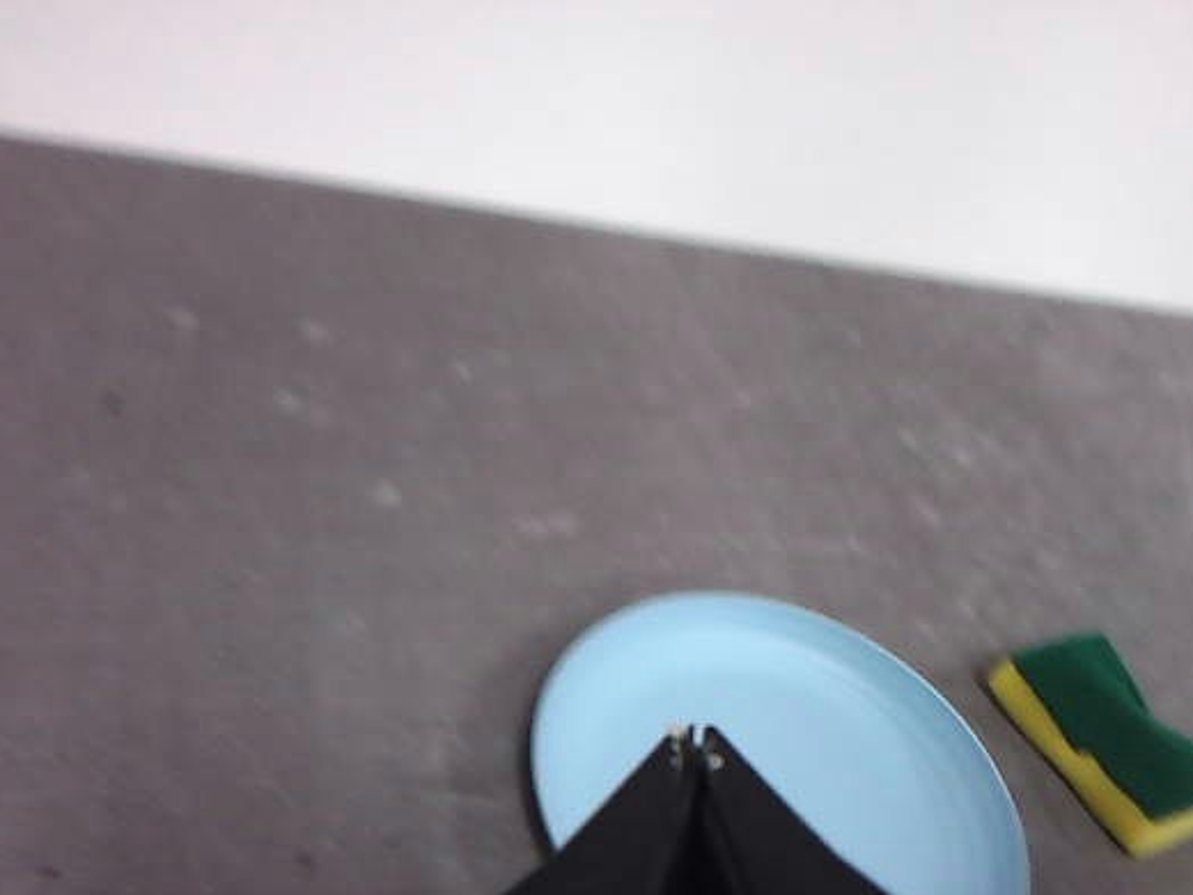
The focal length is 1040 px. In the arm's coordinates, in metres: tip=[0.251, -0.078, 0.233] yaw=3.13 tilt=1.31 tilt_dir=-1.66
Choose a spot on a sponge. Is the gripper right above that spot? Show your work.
Sponge: at (1113, 740)
Going straight down, the gripper lands: below the image
Offset right in the image ≈ 0.249 m
Offset up in the image ≈ 0.237 m
Image right, in the arm's axes = (cos(yaw), sin(yaw)) = (cos(3.13), sin(3.13)) = (-1.000, 0.012)
Image up, in the arm's axes = (-sin(yaw), cos(yaw)) = (-0.012, -1.000)
Move = offset right · image right + offset up · image up = 0.249 · (-1.000, 0.012) + 0.237 · (-0.012, -1.000) = (-0.252, -0.234) m
New position = tip + move = (0.251, -0.078) + (-0.252, -0.234) = (-0.001, -0.312) m
Length of the move = √((-0.252)² + (-0.234)²) = 0.344 m
Lined up (within 0.02 m)? 0.344 ≥ 0.02, so no
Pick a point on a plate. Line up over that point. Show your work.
Plate: at (861, 760)
Going straight down, the gripper lands: below the image
Offset right in the image ≈ 0.136 m
Offset up in the image ≈ 0.217 m
Image right, in the arm's axes = (cos(yaw), sin(yaw)) = (cos(3.13), sin(3.13)) = (-1.000, 0.012)
Image up, in the arm's axes = (-sin(yaw), cos(yaw)) = (-0.012, -1.000)
Move = offset right · image right + offset up · image up = 0.136 · (-1.000, 0.012) + 0.217 · (-0.012, -1.000) = (-0.139, -0.215) m
New position = tip + move = (0.251, -0.078) + (-0.139, -0.215) = (0.112, -0.293) m
Length of the move = √((-0.139)² + (-0.215)²) = 0.256 m
Lined up already (within 0.02 m)? 0.256 ≥ 0.02, so no
